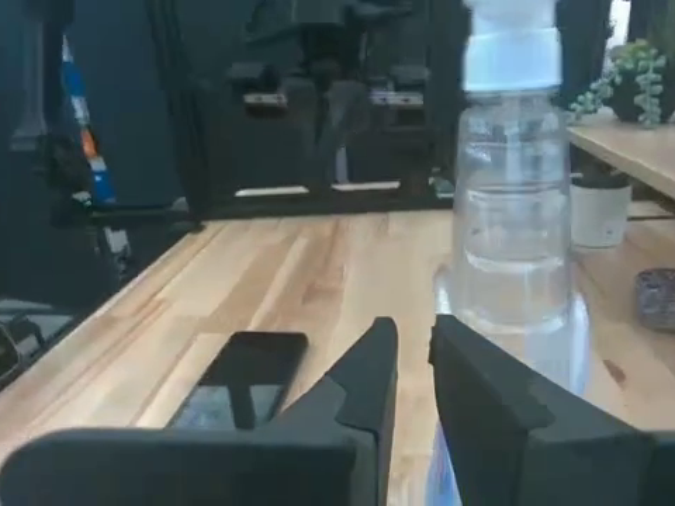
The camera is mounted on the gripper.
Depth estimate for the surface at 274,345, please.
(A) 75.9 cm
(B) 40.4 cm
B
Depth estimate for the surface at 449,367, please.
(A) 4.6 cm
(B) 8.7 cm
B
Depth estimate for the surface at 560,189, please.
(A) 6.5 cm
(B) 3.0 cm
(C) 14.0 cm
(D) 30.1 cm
C
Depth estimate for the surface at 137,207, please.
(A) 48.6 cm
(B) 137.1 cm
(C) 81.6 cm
C
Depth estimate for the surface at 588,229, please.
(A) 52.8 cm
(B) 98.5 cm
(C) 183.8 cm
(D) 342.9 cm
A
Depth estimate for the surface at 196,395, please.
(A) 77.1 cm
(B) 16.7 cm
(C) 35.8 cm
C
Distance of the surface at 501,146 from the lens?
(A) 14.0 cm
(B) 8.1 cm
A
